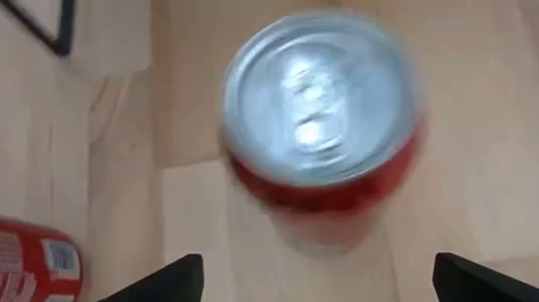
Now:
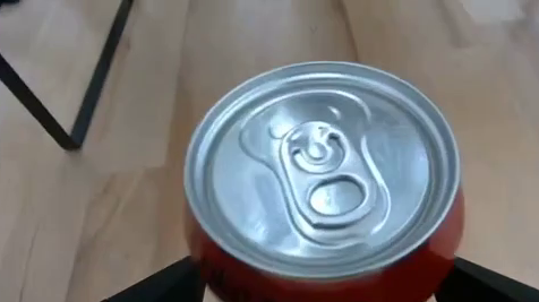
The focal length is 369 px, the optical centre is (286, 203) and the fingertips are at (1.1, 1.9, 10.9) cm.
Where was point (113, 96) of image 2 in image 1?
[90, 3]
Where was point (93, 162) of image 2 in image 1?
[84, 66]
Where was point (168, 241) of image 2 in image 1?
[163, 131]
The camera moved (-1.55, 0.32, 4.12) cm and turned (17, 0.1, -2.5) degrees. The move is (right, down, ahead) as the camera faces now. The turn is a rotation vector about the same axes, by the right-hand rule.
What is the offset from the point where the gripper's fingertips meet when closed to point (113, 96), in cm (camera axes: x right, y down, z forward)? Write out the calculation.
Same point in image 1: (90, 3)
Lens distortion: too large to triangulate
Estimated depth ≈ 27.9 cm
Right of the camera ≈ -13.2 cm
Down from the camera ≈ -8.2 cm
From the fingertips = (right, down, depth) - fingertips = (-13.2, -8.2, 27.9) - (1.1, 1.9, 10.9) = (-14.3, -10.1, 17.0) cm
Would the fingertips close on that exact spot? no
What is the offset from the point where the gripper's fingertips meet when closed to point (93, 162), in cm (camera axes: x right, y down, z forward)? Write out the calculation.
Same point in image 1: (84, 66)
Lens distortion: small, but the shift is too small to rely on once the turn is undone
Estimated depth ≈ 24.5 cm
Right of the camera ≈ -13.0 cm
Down from the camera ≈ -2.8 cm
From the fingertips = (right, down, depth) - fingertips = (-13.0, -2.8, 24.5) - (1.1, 1.9, 10.9) = (-14.1, -4.7, 13.6) cm
Would the fingertips close on that exact spot? no
